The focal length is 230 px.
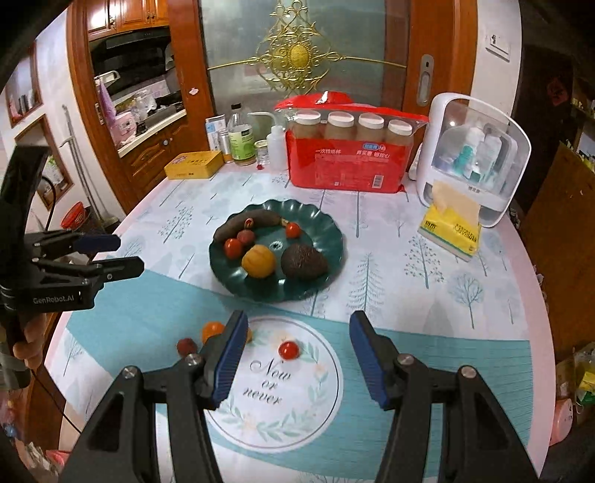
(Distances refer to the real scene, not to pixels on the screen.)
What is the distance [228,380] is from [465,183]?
54.4 centimetres

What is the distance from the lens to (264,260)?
0.348 m

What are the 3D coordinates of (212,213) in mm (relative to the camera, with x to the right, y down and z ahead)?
(-205, -99, 506)

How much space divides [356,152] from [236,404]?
0.511 meters

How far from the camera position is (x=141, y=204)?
566 mm

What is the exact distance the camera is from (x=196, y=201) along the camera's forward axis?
0.544 meters

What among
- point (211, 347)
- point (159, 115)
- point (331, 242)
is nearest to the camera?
point (211, 347)

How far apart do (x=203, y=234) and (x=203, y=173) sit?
0.257 m

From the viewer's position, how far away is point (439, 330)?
0.992 ft

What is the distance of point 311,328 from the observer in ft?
1.066

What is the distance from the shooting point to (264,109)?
2.025 ft

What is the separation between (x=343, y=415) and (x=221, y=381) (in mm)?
246

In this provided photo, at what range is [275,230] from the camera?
0.448 m

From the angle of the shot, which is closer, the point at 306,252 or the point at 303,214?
the point at 306,252

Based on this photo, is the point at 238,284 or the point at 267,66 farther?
the point at 267,66

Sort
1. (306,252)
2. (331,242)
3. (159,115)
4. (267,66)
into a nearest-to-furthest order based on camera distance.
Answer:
(306,252)
(331,242)
(267,66)
(159,115)

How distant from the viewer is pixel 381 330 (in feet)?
1.030

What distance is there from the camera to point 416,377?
6.6cm

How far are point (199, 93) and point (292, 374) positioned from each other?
2.702 ft

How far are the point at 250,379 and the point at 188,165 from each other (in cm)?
61.1

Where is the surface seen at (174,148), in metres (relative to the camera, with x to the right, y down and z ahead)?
(-0.967, -0.835, 1.435)

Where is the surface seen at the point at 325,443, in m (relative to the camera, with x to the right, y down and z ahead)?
(0.035, 0.240, 0.215)
